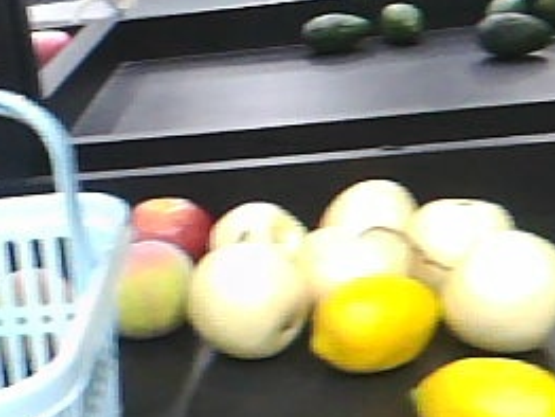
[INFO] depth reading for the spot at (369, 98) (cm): 137.6
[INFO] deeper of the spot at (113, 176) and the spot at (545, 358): spot at (113, 176)
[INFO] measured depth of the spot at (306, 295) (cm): 74.6
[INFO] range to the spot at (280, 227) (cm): 82.6
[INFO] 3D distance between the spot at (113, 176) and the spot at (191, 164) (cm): 11.8
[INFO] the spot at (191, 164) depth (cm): 105.7
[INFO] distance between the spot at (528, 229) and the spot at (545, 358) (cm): 23.2
